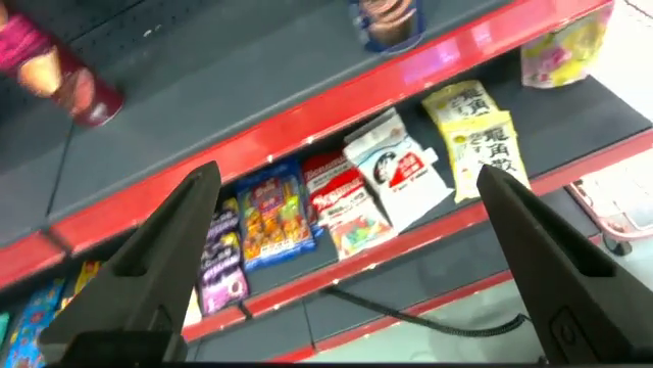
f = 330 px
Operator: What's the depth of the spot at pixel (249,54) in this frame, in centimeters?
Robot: 40.8
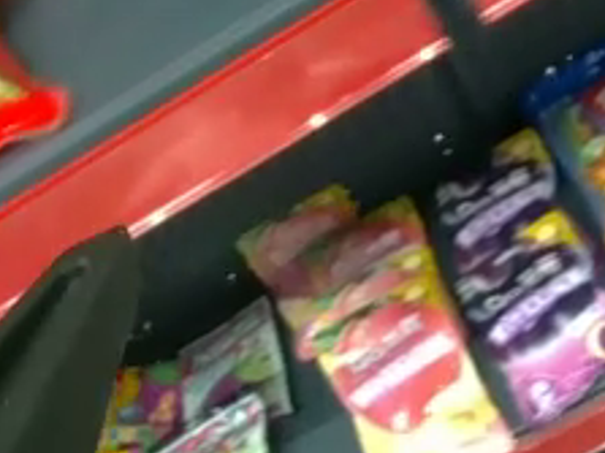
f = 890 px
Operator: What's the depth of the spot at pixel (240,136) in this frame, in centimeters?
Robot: 37.7
